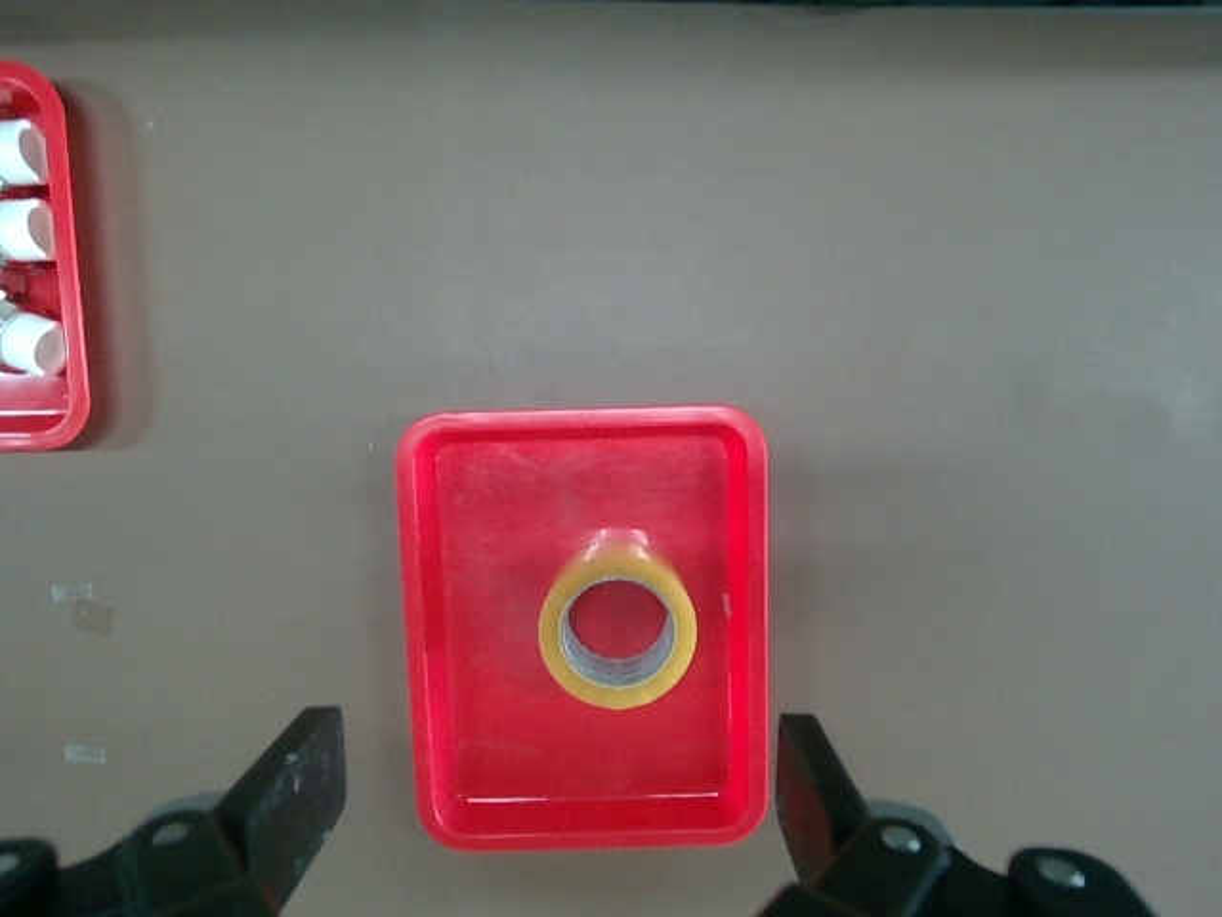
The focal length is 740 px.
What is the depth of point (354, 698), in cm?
58.1
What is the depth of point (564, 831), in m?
0.563
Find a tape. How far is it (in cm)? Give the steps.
Position in the image: (608, 682)
Opposite edges: (579, 555), (652, 700)
Span in pixels = sqrt((652 - 579)^2 + (700 - 555)^2) = 162 px
Actual span: about 11.6 cm
Depth = focal length * actual span / span in pixels = 740 * 11.6 / 162 = 53.0 cm
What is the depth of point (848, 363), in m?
0.553
